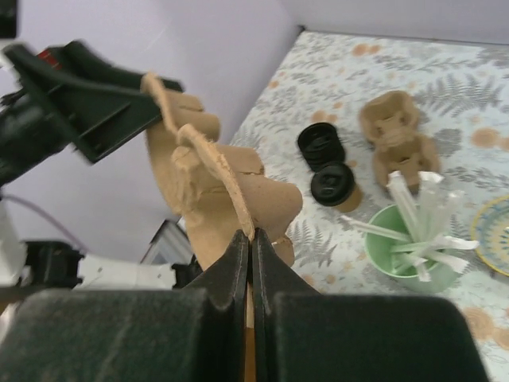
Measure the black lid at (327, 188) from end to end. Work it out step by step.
Actual size: about 8.3 cm
Edges: (314, 198), (351, 171)
Size in the image = sqrt((351 - 314)^2 + (198 - 171)^2) = 46 px
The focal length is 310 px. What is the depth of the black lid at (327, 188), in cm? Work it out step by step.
Distance from the camera = focal length * actual size / size in the image = 310 * 8.3 / 46 = 55.9 cm
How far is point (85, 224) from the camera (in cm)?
83.3
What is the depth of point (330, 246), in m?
0.64
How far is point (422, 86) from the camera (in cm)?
65.2
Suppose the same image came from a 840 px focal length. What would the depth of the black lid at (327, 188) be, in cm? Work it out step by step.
Distance from the camera = focal length * actual size / size in the image = 840 * 8.3 / 46 = 151.6 cm
